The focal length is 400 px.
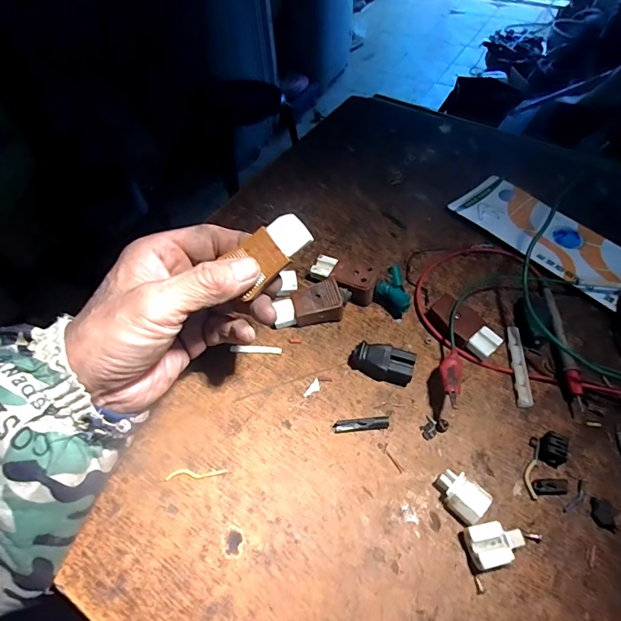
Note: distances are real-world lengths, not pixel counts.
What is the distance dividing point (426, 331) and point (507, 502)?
13.5 centimetres

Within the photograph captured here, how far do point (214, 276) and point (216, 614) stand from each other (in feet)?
0.632

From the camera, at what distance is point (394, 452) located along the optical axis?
28.2 cm

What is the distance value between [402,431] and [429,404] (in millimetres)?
31

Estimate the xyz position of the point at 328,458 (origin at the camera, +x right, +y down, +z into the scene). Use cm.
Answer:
(1.3, 10.2, 28.0)

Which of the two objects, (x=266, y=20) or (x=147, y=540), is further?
(x=266, y=20)

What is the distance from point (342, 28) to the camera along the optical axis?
2420 mm

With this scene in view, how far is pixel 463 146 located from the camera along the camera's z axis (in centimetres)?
49.1

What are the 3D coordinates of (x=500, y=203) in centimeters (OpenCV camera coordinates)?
(20.2, -11.3, 42.9)

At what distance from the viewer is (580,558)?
0.807 ft

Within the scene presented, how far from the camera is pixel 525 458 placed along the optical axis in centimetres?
27.9

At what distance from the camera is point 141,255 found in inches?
9.26

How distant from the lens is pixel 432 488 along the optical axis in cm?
27.0

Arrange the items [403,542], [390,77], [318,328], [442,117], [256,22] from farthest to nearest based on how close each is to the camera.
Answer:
[390,77], [256,22], [442,117], [318,328], [403,542]

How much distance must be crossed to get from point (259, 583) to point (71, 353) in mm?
170

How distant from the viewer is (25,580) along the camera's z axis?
0.225m

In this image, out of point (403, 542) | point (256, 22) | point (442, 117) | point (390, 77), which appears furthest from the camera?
point (390, 77)

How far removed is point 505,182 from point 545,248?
0.101 meters

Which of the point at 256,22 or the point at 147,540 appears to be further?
the point at 256,22

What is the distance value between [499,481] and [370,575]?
0.105 meters

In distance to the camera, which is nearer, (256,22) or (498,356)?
(498,356)

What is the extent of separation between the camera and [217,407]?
30.2 centimetres

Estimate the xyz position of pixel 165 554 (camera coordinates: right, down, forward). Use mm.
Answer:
(-89, 149, 247)
